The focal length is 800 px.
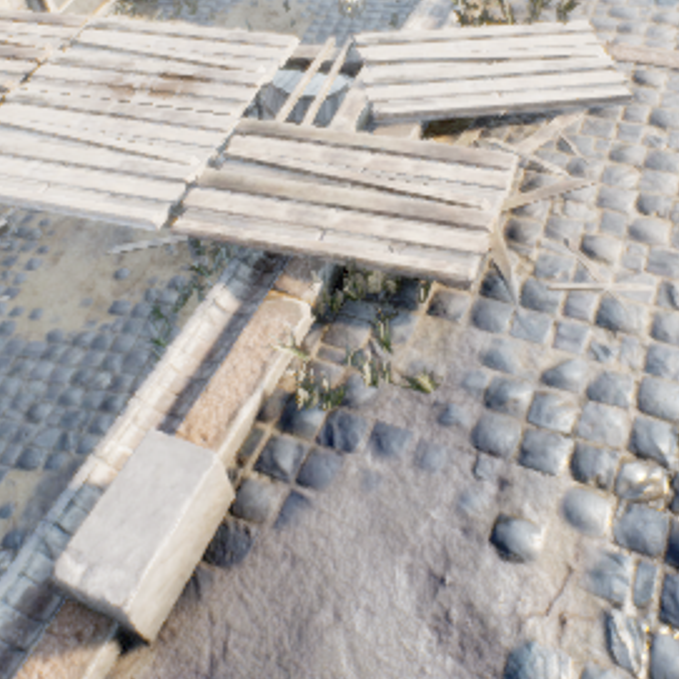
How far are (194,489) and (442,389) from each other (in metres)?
1.45

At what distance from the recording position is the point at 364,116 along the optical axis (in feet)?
19.5

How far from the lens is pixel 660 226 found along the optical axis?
5.09 metres

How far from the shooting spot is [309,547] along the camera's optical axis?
4085 mm

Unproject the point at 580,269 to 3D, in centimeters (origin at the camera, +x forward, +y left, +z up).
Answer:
(494, -150, 46)

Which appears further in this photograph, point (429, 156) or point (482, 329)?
point (429, 156)

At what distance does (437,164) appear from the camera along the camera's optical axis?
5.33 m

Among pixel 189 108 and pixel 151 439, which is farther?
pixel 189 108

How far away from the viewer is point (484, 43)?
20.9 feet

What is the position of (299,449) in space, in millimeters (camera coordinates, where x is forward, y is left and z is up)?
(4408, 203, -531)

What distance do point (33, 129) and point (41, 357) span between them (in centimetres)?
390

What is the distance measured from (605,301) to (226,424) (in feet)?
7.53

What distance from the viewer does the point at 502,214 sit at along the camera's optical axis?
5.32 m

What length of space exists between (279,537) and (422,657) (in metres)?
0.85

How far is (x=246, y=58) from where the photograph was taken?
254 inches

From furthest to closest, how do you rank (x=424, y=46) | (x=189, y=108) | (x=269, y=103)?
(x=269, y=103)
(x=424, y=46)
(x=189, y=108)

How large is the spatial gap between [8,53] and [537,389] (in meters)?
5.44

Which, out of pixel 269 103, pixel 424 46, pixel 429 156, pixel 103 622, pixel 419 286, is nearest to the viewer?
pixel 103 622

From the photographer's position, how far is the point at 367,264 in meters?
4.83

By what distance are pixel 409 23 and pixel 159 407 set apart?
166 inches

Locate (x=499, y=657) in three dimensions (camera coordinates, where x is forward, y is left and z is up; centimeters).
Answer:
(370, -68, -129)

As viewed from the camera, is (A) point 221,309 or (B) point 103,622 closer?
(B) point 103,622

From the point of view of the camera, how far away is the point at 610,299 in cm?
478
